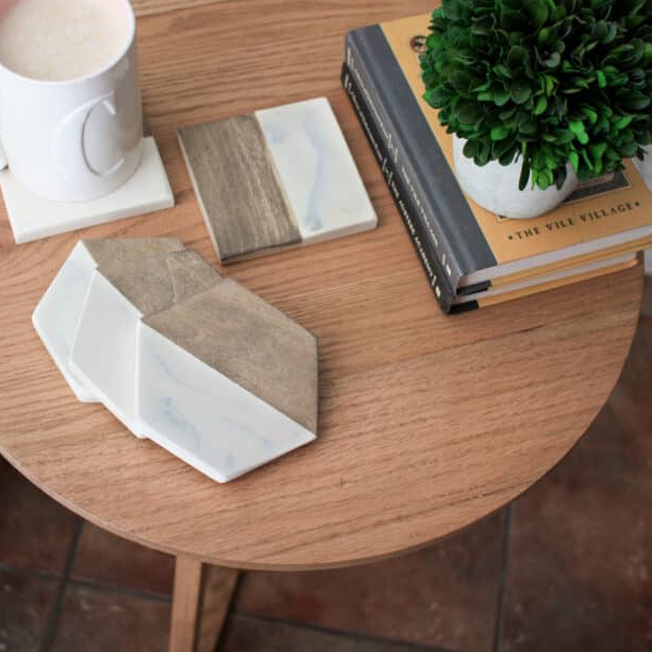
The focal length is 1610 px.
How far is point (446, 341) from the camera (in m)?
1.002
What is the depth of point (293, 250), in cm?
103.1
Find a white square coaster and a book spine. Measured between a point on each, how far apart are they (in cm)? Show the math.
White square coaster: pixel (87, 213), depth ≈ 101.8 cm
Book spine: pixel (404, 169), depth ≈ 102.0 cm
Difference in the image plane ≈ 20.2 cm
Depth difference = 102.0 - 101.8 = 0.2 cm
Total distance = √(difference in the image plane² + depth difference²) = √(20.2² + 0.2²) = 20.2 cm
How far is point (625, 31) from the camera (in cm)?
89.7
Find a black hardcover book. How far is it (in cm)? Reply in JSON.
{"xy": [417, 154], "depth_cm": 100.9}
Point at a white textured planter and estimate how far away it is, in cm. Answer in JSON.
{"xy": [506, 187], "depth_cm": 96.2}
